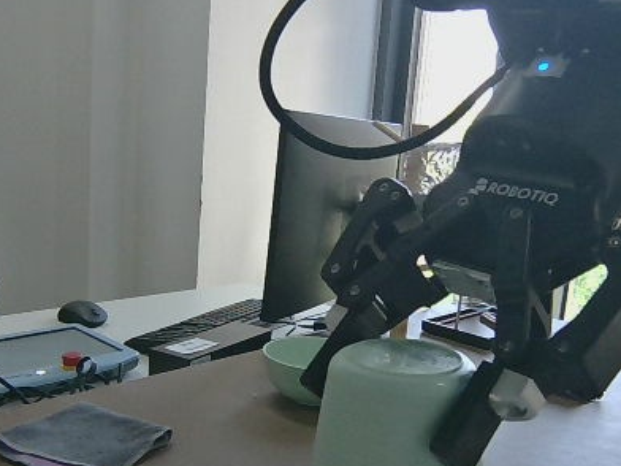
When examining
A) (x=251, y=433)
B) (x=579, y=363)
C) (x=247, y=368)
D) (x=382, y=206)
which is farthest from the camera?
(x=247, y=368)

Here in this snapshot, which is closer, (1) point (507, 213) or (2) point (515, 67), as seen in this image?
(1) point (507, 213)

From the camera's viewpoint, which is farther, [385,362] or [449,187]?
[449,187]

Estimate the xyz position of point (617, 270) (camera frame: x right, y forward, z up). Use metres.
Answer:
(0.112, 0.265, -0.013)

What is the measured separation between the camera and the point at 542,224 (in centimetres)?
27.5

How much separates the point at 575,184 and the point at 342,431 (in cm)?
12.7

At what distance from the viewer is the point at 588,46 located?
0.961ft

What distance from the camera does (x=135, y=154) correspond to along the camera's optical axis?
274.8cm

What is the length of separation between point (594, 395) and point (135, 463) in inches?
21.03

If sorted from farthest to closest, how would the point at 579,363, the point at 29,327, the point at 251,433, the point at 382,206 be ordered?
the point at 29,327
the point at 251,433
the point at 382,206
the point at 579,363

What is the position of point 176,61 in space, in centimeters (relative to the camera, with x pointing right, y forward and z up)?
(-45.5, 260.1, 58.5)

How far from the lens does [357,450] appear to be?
0.885 feet

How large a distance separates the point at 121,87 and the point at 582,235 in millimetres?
2645

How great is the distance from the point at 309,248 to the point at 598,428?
525mm

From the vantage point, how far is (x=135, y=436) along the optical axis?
2.378ft

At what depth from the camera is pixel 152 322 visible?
153.1 centimetres

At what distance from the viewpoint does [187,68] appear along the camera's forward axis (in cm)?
257.8

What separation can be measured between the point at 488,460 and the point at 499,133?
538mm

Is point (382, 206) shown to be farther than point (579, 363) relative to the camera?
Yes

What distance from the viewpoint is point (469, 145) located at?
12.03 inches

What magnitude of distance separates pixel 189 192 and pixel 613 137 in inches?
95.00

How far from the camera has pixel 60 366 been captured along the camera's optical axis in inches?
45.45

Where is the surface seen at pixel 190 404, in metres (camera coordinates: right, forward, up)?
(-0.137, 0.838, -0.197)
